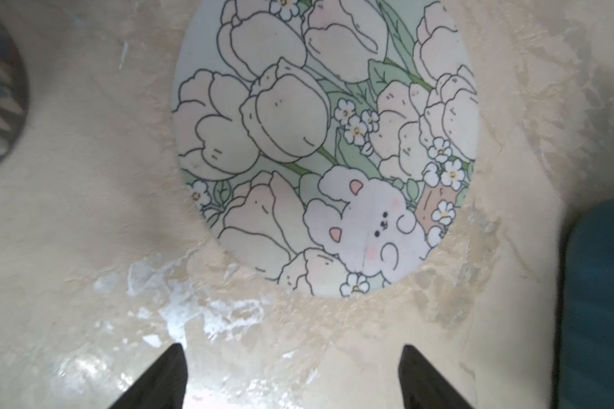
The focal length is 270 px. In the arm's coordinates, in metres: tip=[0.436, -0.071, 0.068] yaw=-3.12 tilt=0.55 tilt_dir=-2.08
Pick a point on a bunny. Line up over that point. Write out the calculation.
Bunny: at (369, 223)
Spot straight below the gripper: (275, 312)
Gap right in the picture ≈ 0.051 m
Gap up in the picture ≈ 0.042 m
Picture right, in the arm's axes = (cos(yaw), sin(yaw)) = (cos(-3.12), sin(-3.12)) = (-1.000, -0.022)
Picture up, in the arm's axes = (-sin(yaw), cos(yaw)) = (0.022, -1.000)
Move = gap right × picture right + gap up × picture up = 0.051 × (-1.000, -0.022) + 0.042 × (0.022, -1.000) = (-0.050, -0.043) m
Goal = tip + move = (0.436, -0.071) + (-0.050, -0.043) = (0.386, -0.114) m
Length of the move = √((-0.050)² + (-0.043)²) = 0.066 m
Lined up to begin with (within 0.02 m)? 0.066 ≥ 0.02, so no
